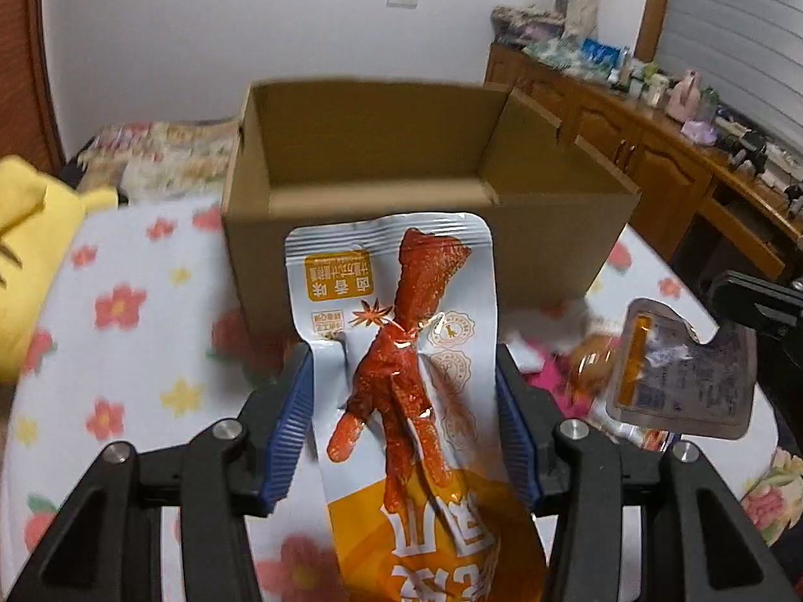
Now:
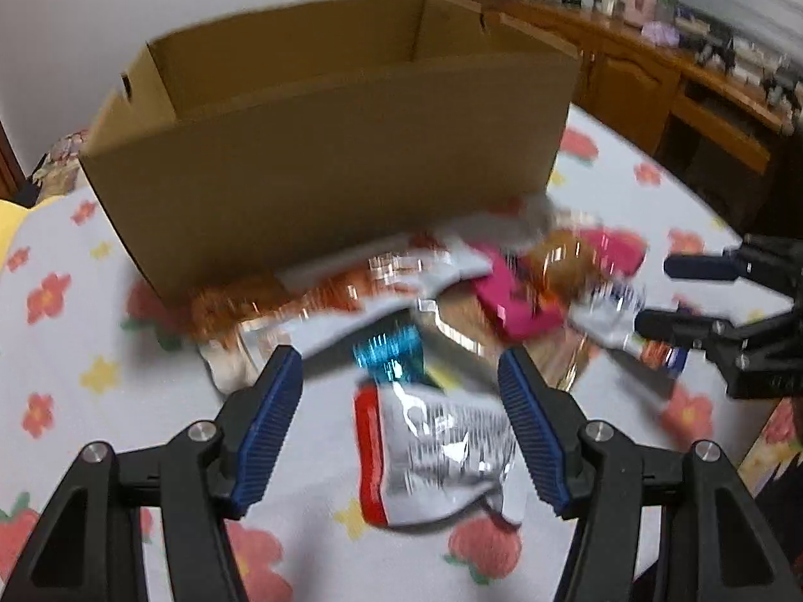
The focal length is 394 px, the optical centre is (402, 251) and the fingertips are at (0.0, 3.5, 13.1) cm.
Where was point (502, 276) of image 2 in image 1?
[550, 373]
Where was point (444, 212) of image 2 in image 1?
[508, 305]
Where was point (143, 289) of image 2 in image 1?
[229, 323]
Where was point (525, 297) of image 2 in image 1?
[563, 391]
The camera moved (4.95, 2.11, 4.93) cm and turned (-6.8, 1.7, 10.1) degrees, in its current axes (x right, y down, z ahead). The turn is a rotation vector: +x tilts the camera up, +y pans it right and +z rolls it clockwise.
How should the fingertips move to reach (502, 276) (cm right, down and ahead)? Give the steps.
In image 1: (550, 373)
Lens distortion: too large to triangulate
Depth ≈ 21.2 cm
Right of the camera = (x - centre x) × depth / focal length = (502 - 402) × 21.2 / 394 = 5.4 cm
Down from the camera = (y - centre y) × depth / focal length = (276 - 251) × 21.2 / 394 = 1.3 cm
From the fingertips = (right, down, depth) - fingertips = (5.4, 1.3, 21.2) - (0.0, 3.5, 13.1) = (5.4, -2.2, 8.1) cm
Between the fingers? no
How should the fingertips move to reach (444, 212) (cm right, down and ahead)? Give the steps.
In image 1: (508, 305)
Lens distortion: small
With the camera's turn undone = (508, 305) rotated by (6.8, -1.7, -10.1) degrees = (499, 240)
Disparity in x = 499 - 444 = 55 px
Pixels from centre = 499 - 402 = 97 px
Depth = (focal length × move right - pixels from centre × move ahead) / disparity = (394 × 4.95 - 97 × 4.93) / 55 = (1950.3 - 478.21) / 55 = 1472.09 / 55 = 26.8 cm
Right of the camera = (x - centre x) × depth / focal length = (444 - 402) × 26.8 / 394 = 2.9 cm
Down from the camera = (y - centre y) × depth / focal length = (212 - 251) × 26.8 / 394 = -2.7 cm
From the fingertips = (right, down, depth) - fingertips = (2.9, -2.7, 26.8) - (0.0, 3.5, 13.1) = (2.9, -6.2, 13.7) cm
Between the fingers? no
